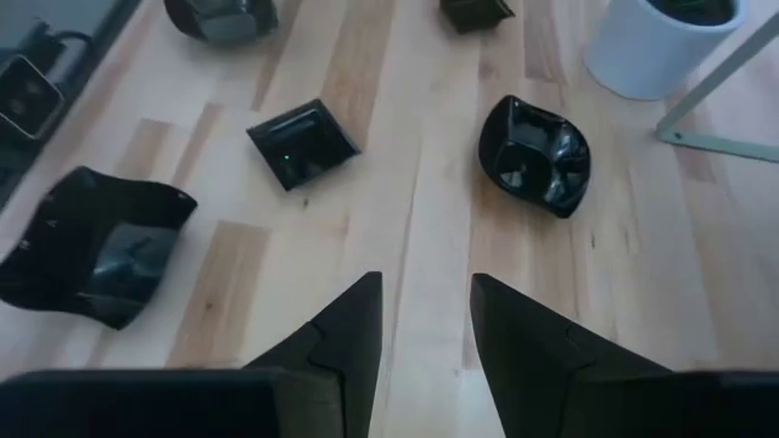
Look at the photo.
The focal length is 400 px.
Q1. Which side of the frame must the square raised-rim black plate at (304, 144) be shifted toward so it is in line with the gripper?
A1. Right.

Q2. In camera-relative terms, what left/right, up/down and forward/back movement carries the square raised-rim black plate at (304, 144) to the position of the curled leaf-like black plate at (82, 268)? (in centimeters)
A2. Left 12.4 cm, down 8.8 cm, back 6.0 cm.

